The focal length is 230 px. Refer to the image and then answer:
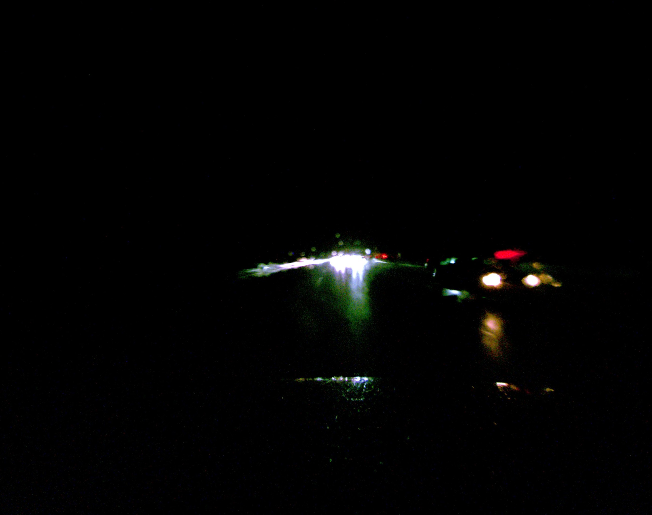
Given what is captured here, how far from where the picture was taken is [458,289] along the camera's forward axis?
880 cm

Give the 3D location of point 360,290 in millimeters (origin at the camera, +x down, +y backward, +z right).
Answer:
(1517, -11427, 1670)

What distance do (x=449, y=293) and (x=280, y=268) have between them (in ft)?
59.6

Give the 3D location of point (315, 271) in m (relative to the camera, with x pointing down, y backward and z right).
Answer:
(1.40, -27.29, -1.46)

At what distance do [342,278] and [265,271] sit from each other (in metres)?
6.42

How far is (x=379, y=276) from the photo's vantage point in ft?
59.6

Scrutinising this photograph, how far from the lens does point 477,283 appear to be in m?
8.67

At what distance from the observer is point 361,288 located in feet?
40.3

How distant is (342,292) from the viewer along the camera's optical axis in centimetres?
1089

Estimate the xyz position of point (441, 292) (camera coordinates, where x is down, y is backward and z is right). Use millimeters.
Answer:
(1328, -9391, 4676)

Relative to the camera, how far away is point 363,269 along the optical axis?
90.4ft

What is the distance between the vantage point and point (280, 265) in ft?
81.7

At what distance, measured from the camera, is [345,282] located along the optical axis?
15.5 m

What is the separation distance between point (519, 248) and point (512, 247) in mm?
1254

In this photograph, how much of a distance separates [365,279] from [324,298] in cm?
781

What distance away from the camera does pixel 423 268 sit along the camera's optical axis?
1123cm

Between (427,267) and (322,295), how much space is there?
5.27 metres
